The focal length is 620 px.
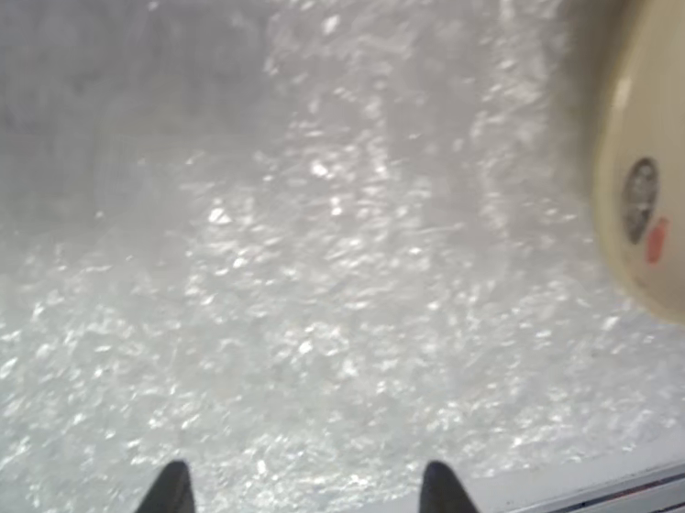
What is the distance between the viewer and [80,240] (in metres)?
0.12

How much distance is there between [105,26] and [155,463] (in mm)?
112

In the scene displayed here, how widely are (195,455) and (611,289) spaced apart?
0.12 m

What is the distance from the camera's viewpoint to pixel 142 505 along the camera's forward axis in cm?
8.8

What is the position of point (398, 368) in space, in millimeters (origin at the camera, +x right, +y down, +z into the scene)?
(15, 26, 172)

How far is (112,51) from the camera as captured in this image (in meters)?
0.09

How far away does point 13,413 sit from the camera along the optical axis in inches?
5.51

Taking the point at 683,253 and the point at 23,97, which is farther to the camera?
the point at 683,253

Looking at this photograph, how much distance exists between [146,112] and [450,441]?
0.14 meters

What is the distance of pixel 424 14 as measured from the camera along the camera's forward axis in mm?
105

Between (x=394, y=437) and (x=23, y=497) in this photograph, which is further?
(x=394, y=437)

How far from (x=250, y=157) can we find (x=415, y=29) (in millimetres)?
38

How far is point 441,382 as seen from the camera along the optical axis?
182mm

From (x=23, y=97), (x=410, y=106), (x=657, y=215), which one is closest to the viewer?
(x=23, y=97)

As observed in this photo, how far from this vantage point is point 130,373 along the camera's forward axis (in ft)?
0.47

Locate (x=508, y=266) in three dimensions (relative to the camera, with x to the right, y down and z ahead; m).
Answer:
(0.041, 0.001, 0.157)

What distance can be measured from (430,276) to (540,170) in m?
0.04

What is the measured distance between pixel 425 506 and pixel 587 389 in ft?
0.43

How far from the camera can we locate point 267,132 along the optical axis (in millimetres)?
112

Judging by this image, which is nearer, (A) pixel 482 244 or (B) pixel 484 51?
(B) pixel 484 51

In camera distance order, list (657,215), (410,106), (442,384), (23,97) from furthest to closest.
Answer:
(442,384)
(657,215)
(410,106)
(23,97)

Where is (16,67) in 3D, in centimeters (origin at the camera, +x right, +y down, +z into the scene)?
(-5.1, -2.8, 9.1)

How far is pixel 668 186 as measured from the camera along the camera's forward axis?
5.84 inches
